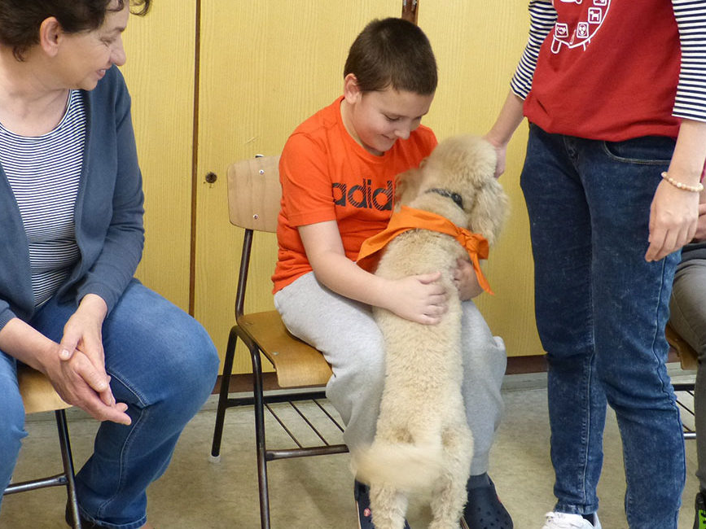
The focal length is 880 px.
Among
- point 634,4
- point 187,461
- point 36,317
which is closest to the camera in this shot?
point 634,4

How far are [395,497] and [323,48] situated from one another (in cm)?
136

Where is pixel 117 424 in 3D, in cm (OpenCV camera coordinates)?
(-47, 32, 176)

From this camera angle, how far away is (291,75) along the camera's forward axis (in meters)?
2.54

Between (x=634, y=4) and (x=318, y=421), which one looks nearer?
(x=634, y=4)

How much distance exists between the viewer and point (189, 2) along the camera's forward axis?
94.3 inches

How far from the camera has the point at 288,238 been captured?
2.05 metres

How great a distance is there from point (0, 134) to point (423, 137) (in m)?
0.96

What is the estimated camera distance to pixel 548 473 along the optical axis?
8.09 feet

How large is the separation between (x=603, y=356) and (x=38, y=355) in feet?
3.43

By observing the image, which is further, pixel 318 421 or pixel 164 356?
pixel 318 421

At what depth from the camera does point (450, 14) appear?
261 cm

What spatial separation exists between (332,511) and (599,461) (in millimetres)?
673

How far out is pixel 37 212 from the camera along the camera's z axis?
1.69 m

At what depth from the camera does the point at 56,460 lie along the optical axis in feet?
7.83

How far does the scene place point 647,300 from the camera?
5.27 ft

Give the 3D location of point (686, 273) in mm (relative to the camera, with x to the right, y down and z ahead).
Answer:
(827, 21, 2185)

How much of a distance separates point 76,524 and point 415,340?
77cm

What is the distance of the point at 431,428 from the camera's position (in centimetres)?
168

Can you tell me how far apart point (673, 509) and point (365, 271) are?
0.78 metres

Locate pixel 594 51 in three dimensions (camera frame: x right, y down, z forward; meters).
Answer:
(0.43, -0.38, 1.55)

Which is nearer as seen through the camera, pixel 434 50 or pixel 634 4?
pixel 634 4

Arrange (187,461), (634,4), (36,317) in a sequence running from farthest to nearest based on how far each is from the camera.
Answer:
(187,461) > (36,317) > (634,4)
